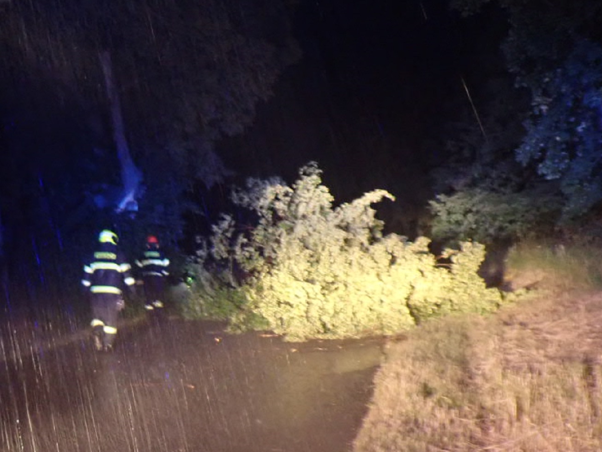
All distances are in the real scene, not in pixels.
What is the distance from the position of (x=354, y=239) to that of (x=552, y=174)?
9.49 feet

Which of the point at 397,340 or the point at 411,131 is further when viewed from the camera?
the point at 411,131

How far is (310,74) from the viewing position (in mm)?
17977

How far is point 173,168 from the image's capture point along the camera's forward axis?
1593 centimetres

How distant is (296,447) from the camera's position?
5663 mm

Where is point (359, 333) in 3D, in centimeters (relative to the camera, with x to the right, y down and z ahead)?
(77, 140, 852)

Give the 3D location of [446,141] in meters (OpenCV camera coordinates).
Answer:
(3.39, -1.97, 15.06)

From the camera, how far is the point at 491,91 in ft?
44.9

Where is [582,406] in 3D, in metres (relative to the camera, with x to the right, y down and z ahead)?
(2.12, 1.36, 4.88)

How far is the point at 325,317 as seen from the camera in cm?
855

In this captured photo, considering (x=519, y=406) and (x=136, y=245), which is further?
(x=136, y=245)

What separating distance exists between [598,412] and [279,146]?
1418 centimetres

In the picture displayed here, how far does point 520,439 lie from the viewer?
4.85m

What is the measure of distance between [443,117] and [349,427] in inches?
455

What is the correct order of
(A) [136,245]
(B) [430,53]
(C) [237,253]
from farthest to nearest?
(B) [430,53] > (A) [136,245] > (C) [237,253]

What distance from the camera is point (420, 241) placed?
27.7 ft

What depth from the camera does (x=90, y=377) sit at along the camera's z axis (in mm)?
8383

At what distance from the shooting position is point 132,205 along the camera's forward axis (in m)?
15.4

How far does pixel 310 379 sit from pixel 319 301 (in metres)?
1.45

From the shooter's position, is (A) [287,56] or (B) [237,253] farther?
(A) [287,56]

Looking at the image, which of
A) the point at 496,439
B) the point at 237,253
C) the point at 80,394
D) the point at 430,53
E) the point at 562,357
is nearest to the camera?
the point at 496,439

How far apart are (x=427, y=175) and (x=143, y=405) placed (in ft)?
36.7

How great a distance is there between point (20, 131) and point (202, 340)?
13044 millimetres
